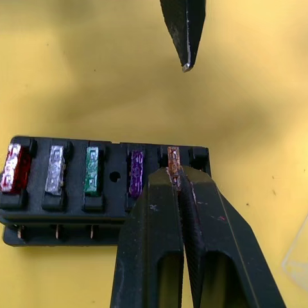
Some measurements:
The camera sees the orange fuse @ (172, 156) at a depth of 10.6 centimetres.
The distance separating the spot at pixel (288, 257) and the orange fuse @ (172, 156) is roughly 9.9 centimetres.
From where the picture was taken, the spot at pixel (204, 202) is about 7.0 centimetres away.
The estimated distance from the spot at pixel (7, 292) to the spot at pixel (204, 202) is 10.6 centimetres.
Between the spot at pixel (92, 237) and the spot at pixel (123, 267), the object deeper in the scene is the spot at pixel (92, 237).
